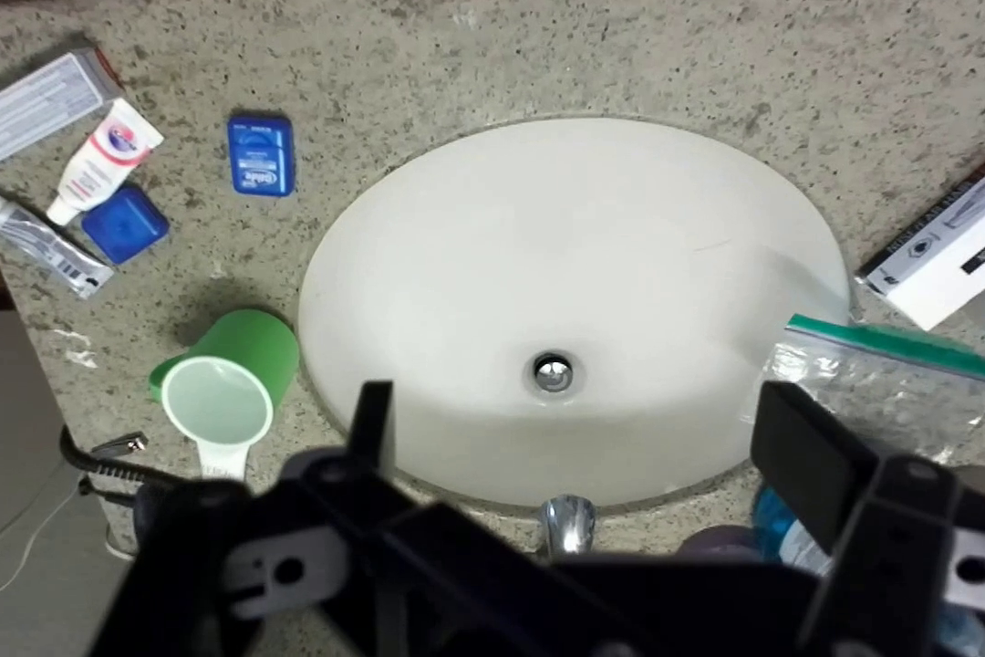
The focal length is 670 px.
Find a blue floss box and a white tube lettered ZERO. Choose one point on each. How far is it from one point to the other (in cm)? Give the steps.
Blue floss box: pixel (256, 133), depth ≈ 43.8 cm
White tube lettered ZERO: pixel (123, 140), depth ≈ 46.0 cm
Difference in the image plane ≈ 9.8 cm
Depth difference = 46.0 − 43.8 = 2.2 cm
Total distance = √(difference in the image plane² + depth difference²) = √(9.8² + 2.2²) = 10.0 cm
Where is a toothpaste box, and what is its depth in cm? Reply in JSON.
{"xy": [70, 85], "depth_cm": 42.1}
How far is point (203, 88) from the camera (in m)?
0.445
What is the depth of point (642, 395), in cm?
54.4
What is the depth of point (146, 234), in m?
0.478
